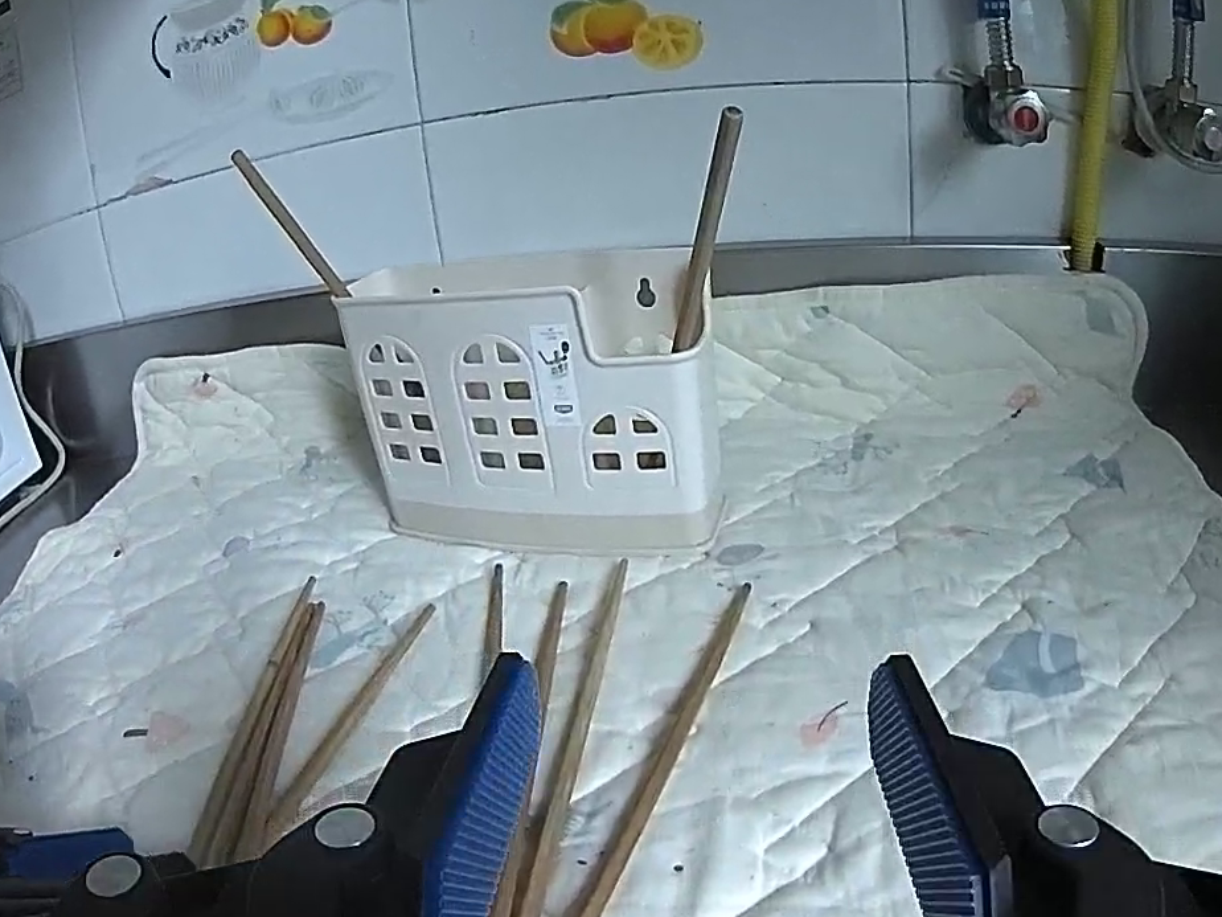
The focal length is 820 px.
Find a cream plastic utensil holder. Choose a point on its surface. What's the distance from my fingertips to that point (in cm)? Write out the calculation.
Where the fingertips would meet: at (703, 694), depth ≈ 12.9 cm
Cream plastic utensil holder: at (527, 396), depth ≈ 38.4 cm
Forward = object depth - fingertip depth = 38.4 - 12.9 = 25.5 cm
Right of the fingertips ≈ -8.2 cm
Down from the fingertips ≈ -7.1 cm
Straight-line distance = √(forward² + right² + down²) = √(25.5² + (-8.2)² + (-7.1)²) = 27.7 cm
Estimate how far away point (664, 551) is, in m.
0.413
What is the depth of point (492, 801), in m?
0.093
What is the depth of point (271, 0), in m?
0.463
